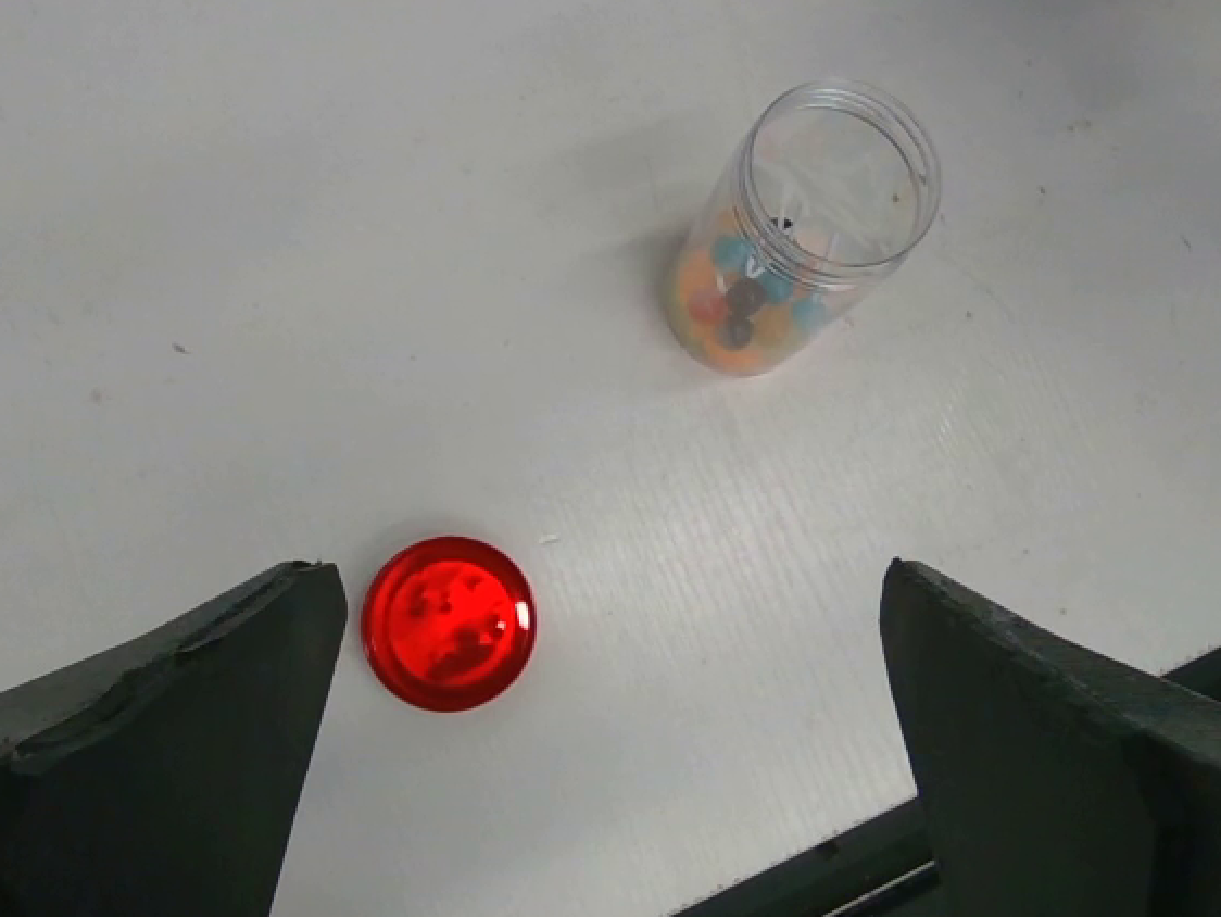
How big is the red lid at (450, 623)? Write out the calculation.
Physical size: about 6.3 cm
Edges: (366, 644), (531, 603)
Apparent size = sqrt((531 - 366)^2 + (644 - 603)^2) = 170 px
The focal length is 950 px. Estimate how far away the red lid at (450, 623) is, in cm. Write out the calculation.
Depth = focal length * physical size / apparent size = 950 * 6.3 / 170 = 35.2 cm
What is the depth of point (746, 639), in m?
0.379
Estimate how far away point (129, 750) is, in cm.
8.7
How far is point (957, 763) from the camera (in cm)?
11.6
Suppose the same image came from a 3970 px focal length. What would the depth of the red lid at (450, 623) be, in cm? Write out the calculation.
Depth = focal length * physical size / apparent size = 3970 * 6.3 / 170 = 147.1 cm
